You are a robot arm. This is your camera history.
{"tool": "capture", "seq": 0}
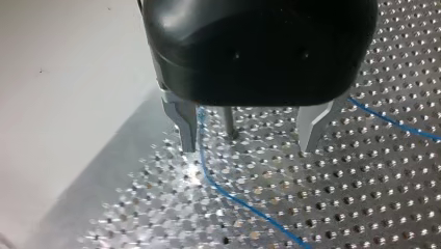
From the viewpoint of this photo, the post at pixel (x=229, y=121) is 31.2cm away.
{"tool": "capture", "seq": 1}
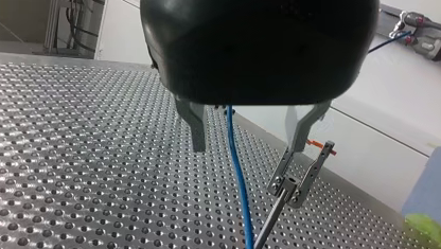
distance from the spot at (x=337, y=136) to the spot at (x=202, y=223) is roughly 82.9cm
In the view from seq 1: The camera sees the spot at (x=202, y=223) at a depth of 37.3cm.
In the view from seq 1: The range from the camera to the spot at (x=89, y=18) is 228.5cm.
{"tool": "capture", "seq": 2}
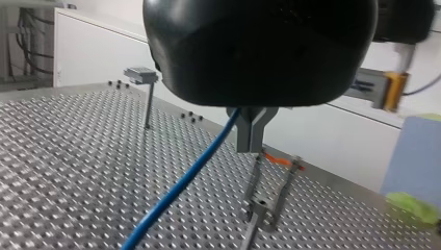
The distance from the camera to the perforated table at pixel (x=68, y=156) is 46.5cm.
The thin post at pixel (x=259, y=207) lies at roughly 23.3cm from the camera.
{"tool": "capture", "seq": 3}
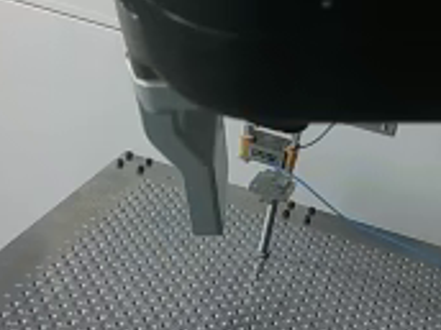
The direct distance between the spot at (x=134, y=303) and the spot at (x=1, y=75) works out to 103.5cm.
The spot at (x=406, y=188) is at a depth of 150.6cm.
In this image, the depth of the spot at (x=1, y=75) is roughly 172.7cm.
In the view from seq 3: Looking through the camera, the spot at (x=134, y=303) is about 82.2cm away.
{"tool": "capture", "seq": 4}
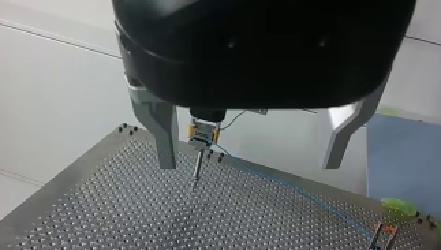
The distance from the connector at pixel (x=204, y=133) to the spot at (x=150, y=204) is 17.8cm.
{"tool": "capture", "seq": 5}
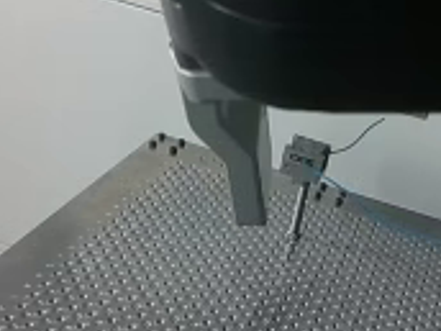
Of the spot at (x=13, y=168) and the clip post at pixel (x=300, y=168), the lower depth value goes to the clip post at pixel (x=300, y=168).
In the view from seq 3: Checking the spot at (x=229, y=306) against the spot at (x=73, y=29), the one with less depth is the spot at (x=229, y=306).
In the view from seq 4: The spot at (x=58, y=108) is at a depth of 171.0cm.
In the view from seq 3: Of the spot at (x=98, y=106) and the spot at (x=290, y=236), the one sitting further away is the spot at (x=98, y=106).
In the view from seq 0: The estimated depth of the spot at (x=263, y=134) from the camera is 33.8cm.
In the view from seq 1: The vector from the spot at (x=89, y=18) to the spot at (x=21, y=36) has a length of 81.0cm.
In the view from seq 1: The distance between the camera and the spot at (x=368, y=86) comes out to 122.9cm.
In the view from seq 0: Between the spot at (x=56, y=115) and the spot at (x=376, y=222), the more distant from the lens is the spot at (x=56, y=115).
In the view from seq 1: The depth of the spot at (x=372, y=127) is 101.6cm.
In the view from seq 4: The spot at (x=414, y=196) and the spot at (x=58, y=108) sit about 135.4cm from each other.
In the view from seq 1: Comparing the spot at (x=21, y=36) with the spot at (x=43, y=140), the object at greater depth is the spot at (x=21, y=36).
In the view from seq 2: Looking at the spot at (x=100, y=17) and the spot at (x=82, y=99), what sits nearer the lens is the spot at (x=82, y=99).
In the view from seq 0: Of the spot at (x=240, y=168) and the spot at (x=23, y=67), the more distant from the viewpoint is the spot at (x=23, y=67).
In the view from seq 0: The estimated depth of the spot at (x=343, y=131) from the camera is 33.4cm.
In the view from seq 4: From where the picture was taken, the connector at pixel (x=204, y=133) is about 83.5cm away.
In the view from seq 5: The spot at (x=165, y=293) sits 82.1cm from the camera.
